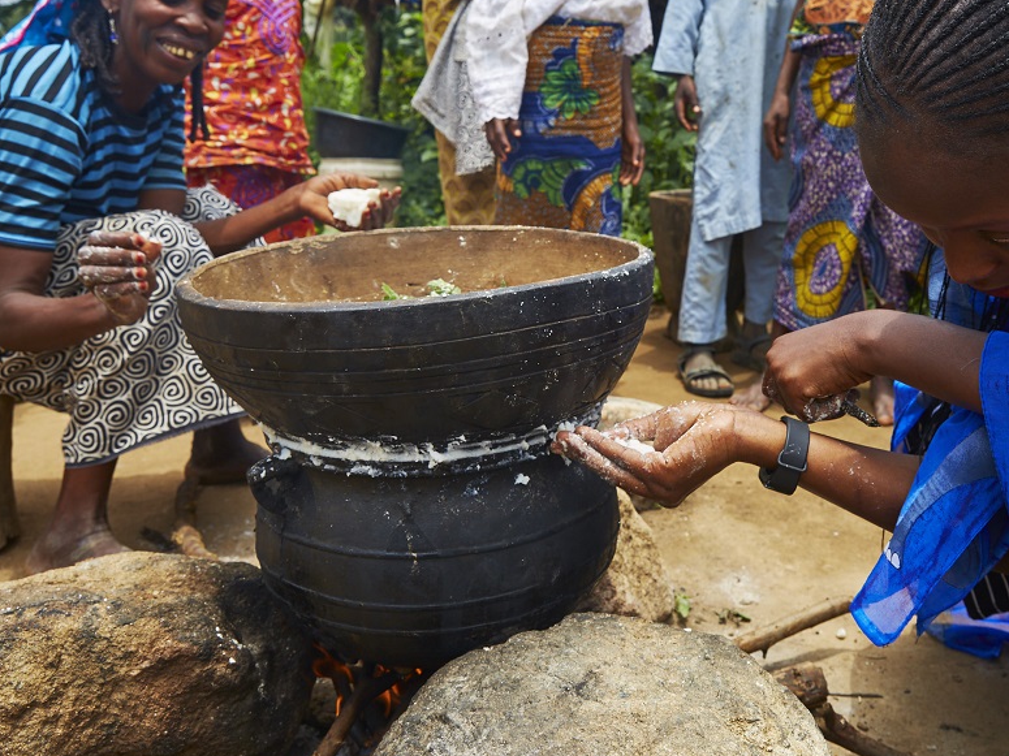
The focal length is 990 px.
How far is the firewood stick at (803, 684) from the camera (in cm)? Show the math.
Edge pixels: (781, 668), (822, 704)
Real size ≈ 9.9 cm
Apparent size = √((822 − 781)² + (704 − 668)²) = 55 px
Depth = focal length × real size / apparent size = 990 × 9.9 / 55 = 178.2 cm
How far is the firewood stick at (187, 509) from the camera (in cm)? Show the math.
Edge pixels: (190, 470), (209, 559)
Real size ≈ 25.4 cm
Apparent size = √((209 − 190)² + (559 − 470)²) = 91 px
Depth = focal length × real size / apparent size = 990 × 25.4 / 91 = 276.3 cm
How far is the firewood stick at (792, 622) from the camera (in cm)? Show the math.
Edge pixels: (736, 646), (851, 600)
Real size ≈ 25.9 cm
Apparent size = √((851 − 736)² + (646 − 600)²) = 124 px
Depth = focal length × real size / apparent size = 990 × 25.9 / 124 = 206.8 cm
